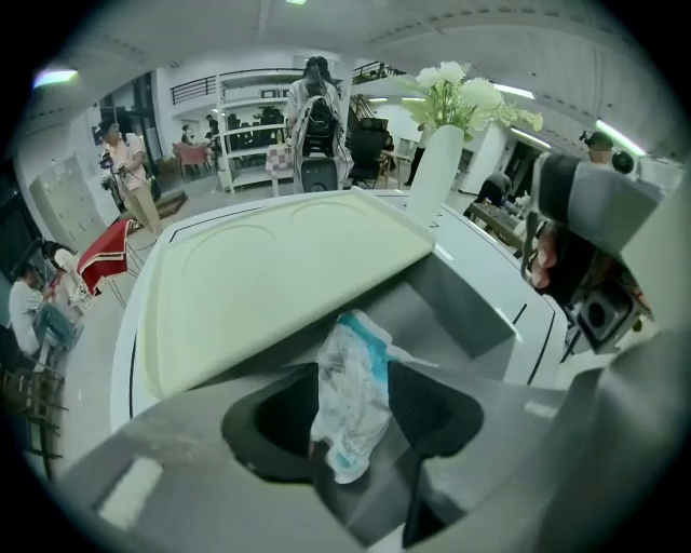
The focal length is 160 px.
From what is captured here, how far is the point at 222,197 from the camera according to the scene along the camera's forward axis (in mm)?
2051

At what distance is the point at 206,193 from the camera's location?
2105mm

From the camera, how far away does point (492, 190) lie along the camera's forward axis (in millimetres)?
1759

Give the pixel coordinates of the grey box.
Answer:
(459, 308)

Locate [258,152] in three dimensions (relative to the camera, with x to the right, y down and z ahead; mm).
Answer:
(-1352, -1902, 1858)

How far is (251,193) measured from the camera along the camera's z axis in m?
2.153

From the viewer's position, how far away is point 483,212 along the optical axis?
99.1cm

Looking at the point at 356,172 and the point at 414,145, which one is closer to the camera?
the point at 356,172

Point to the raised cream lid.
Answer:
[271, 275]

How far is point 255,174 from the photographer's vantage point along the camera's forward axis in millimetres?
2325

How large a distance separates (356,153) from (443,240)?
2.192m

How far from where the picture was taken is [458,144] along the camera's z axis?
20.1 cm

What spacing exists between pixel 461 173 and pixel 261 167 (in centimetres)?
464.5

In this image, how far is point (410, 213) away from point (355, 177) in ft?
6.523

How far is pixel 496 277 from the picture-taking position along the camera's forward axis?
23.8 cm

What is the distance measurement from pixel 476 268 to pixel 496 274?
47mm

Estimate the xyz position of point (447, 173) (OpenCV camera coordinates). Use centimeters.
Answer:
(17.6, -19.7, 23.9)
